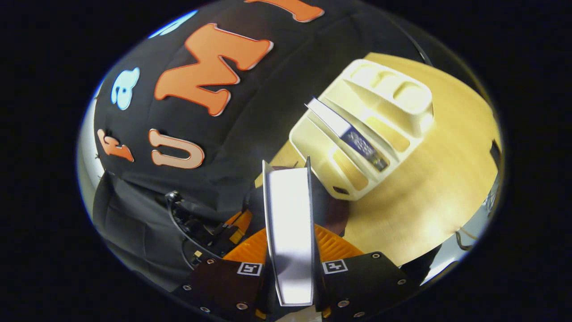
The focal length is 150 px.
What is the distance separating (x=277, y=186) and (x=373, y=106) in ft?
1.44

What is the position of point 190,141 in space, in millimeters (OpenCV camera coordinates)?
(-427, -114, 526)

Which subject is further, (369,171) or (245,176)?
(245,176)

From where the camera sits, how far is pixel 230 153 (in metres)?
0.68

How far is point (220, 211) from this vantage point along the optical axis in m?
0.89

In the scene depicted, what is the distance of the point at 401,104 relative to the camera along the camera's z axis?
0.20 m

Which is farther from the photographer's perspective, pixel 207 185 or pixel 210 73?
pixel 207 185

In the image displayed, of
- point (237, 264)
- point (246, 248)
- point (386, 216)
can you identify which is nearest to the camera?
point (237, 264)

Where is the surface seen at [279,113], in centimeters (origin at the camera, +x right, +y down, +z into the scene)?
(-3.4, -25.4, 59.2)

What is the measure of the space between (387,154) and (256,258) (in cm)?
40.5

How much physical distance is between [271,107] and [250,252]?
1.895 feet

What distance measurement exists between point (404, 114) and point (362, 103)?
17.7cm

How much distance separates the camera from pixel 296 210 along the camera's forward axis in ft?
0.32

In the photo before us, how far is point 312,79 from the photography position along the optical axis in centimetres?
49.9

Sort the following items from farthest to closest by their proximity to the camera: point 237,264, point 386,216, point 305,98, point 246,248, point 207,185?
point 207,185 → point 305,98 → point 386,216 → point 246,248 → point 237,264

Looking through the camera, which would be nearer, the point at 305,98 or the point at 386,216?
the point at 386,216

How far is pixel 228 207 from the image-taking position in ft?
3.02

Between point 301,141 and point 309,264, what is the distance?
36.8cm

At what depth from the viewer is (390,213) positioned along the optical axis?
28.9 cm

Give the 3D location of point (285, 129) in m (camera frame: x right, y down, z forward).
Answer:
(-0.007, -0.194, 0.688)

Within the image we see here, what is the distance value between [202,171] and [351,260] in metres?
0.81

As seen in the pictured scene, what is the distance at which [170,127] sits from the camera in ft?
1.37

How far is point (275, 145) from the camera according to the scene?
2.467 ft
